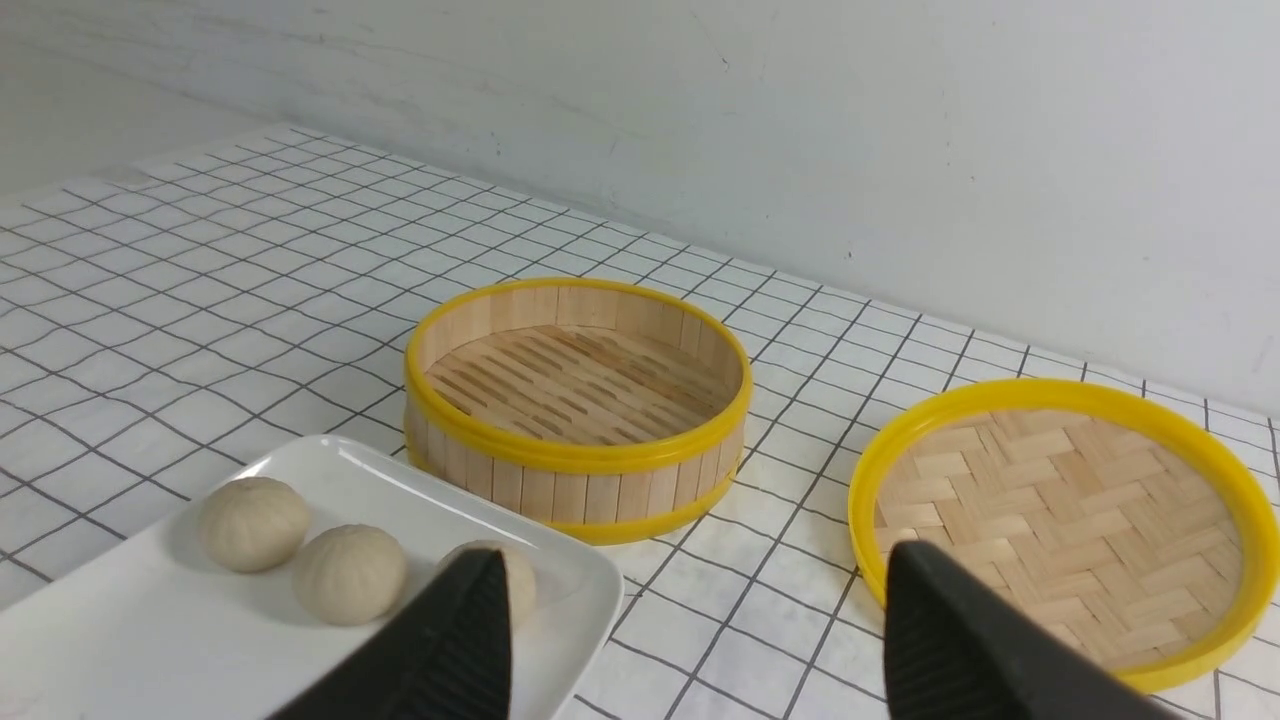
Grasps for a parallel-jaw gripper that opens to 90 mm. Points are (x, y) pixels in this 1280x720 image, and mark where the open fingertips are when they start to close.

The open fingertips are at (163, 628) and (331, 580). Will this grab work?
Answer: No

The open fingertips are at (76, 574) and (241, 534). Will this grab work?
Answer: No

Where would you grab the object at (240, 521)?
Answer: [[177, 553], [330, 511]]

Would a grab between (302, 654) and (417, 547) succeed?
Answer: Yes

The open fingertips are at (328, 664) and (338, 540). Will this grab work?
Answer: Yes

